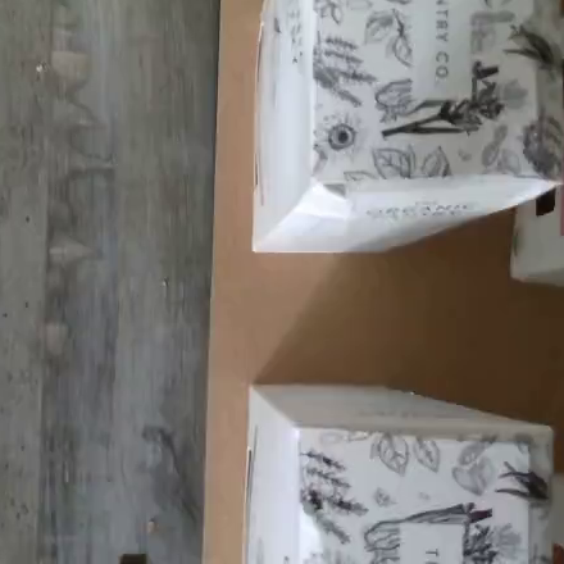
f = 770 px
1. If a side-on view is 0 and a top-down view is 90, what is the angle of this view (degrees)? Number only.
84
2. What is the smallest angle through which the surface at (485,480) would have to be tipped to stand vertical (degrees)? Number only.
89
